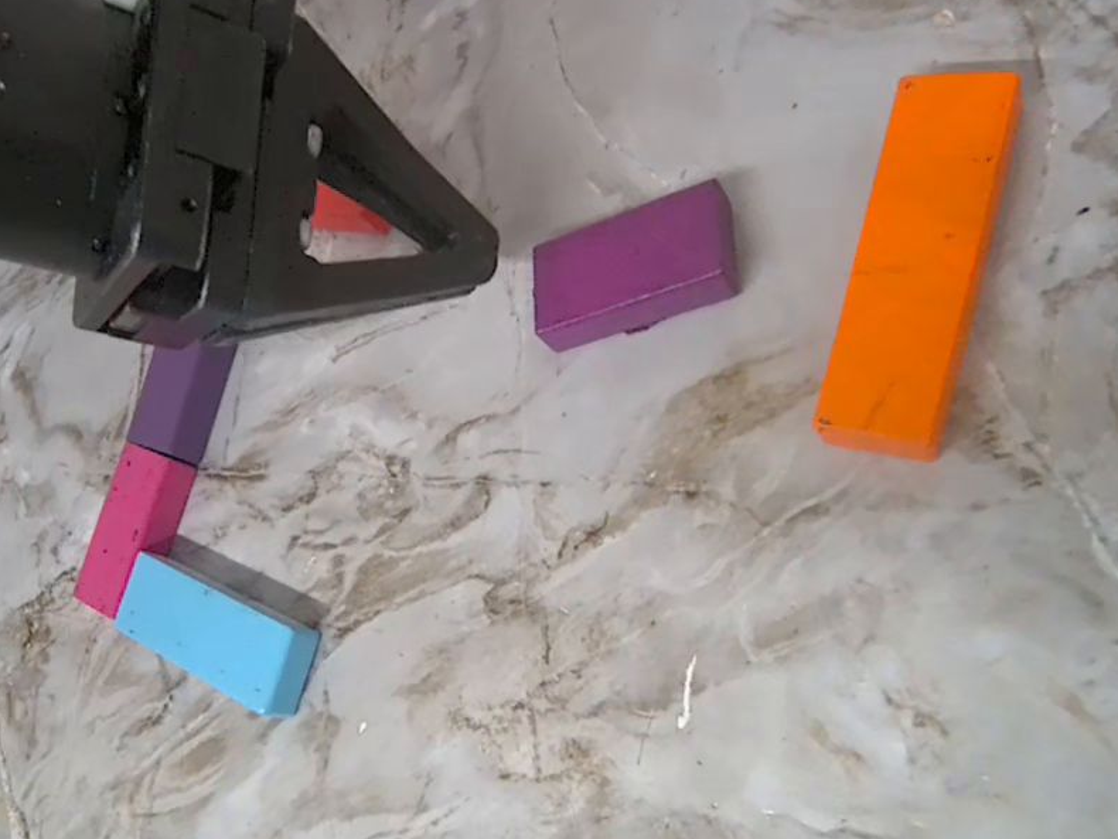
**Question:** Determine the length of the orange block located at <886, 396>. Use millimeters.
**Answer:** 90 mm.

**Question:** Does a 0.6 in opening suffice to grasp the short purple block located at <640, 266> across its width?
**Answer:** Nope.

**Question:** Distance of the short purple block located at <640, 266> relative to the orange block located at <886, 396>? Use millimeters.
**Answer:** 80 mm.

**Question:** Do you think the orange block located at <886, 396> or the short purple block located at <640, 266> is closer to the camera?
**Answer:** The orange block.

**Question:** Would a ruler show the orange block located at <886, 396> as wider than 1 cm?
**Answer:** Yep.

